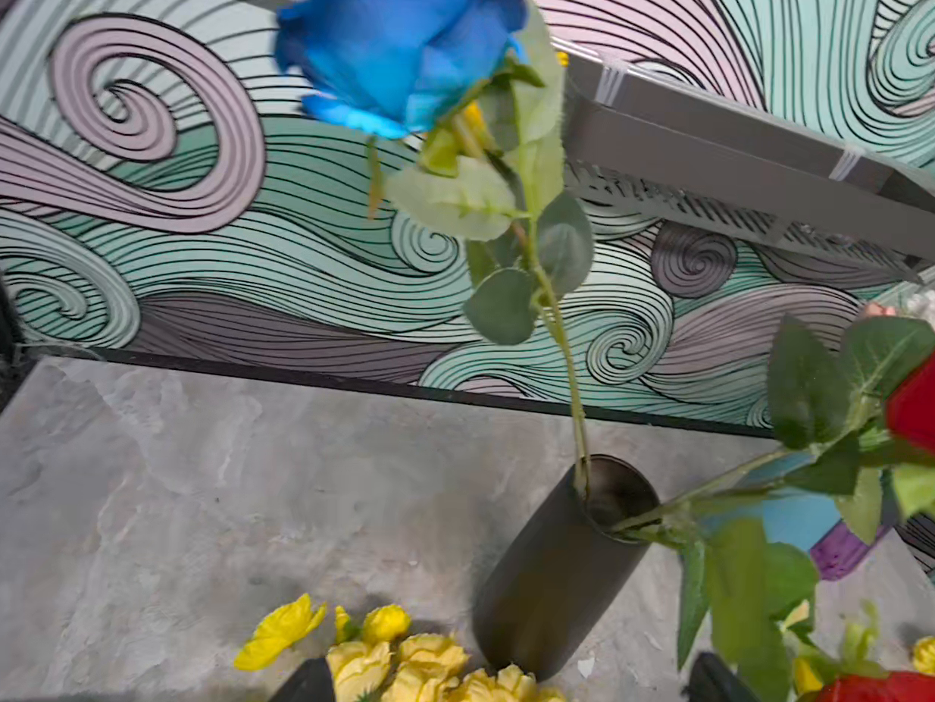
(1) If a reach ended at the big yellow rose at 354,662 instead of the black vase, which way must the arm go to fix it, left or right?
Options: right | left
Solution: right
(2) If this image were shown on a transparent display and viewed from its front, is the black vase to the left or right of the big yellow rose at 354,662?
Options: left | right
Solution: right
